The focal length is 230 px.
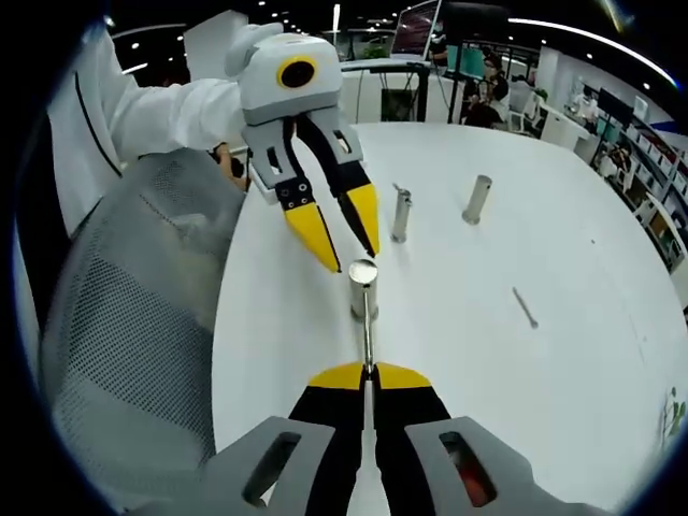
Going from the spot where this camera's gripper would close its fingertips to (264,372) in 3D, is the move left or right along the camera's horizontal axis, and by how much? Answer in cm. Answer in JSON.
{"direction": "left", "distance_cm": 8.4}

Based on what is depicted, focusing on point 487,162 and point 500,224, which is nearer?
point 500,224

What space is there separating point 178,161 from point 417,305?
35.8 centimetres

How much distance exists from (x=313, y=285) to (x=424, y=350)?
12.2 centimetres

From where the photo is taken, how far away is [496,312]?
0.20m

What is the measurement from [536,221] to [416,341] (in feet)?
0.93

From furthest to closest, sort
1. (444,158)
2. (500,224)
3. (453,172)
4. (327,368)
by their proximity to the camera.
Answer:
(444,158) > (453,172) > (500,224) > (327,368)

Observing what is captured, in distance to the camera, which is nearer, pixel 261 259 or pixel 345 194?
pixel 345 194

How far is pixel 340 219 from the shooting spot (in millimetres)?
282

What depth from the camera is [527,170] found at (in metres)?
0.38

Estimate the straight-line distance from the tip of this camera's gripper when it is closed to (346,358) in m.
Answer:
0.06

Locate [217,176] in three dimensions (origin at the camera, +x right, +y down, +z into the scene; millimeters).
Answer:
(-215, -133, 286)

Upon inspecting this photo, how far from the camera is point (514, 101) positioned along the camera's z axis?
1.51m

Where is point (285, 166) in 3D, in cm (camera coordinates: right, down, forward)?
(-4.9, -6.6, 14.1)

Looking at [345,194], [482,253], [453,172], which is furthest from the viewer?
[453,172]

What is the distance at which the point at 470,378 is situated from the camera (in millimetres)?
159

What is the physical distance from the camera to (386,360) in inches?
6.92

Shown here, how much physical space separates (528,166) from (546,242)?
11.14 inches

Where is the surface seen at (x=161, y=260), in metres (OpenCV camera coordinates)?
(-0.233, -0.003, 0.198)

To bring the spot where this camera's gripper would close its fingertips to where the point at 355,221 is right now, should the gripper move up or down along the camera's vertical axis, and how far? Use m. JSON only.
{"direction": "up", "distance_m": 0.090}

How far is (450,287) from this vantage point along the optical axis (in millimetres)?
215

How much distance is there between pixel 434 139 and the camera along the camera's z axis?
44.8 cm

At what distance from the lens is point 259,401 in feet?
0.51

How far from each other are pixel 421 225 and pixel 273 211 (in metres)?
0.20

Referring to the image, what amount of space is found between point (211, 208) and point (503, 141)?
2.339 ft

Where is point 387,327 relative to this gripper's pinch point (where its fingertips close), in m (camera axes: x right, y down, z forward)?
(0.022, -0.006, 0.069)
